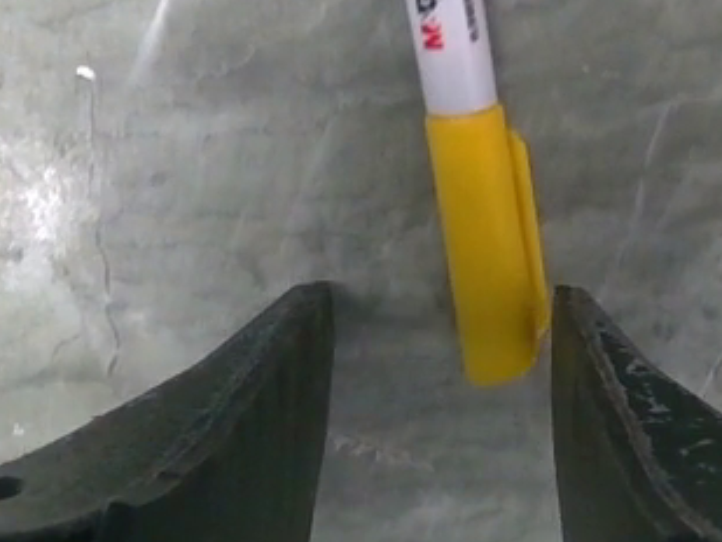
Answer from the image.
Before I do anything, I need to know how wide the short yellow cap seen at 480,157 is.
1.3 cm.

